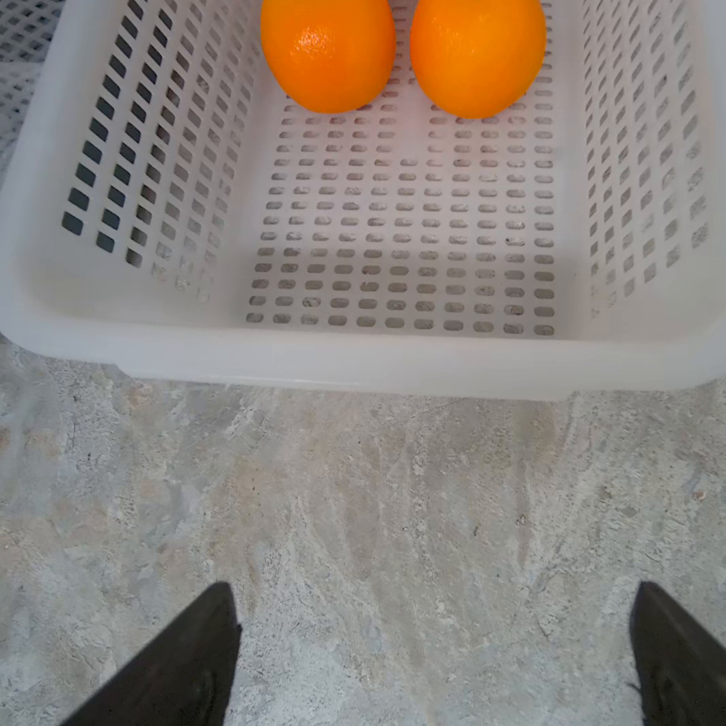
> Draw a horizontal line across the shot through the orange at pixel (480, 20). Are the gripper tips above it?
No.
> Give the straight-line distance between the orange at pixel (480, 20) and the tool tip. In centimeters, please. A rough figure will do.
Approximately 25 centimeters.
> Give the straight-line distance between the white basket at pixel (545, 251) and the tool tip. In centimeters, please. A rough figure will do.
Approximately 20 centimeters.
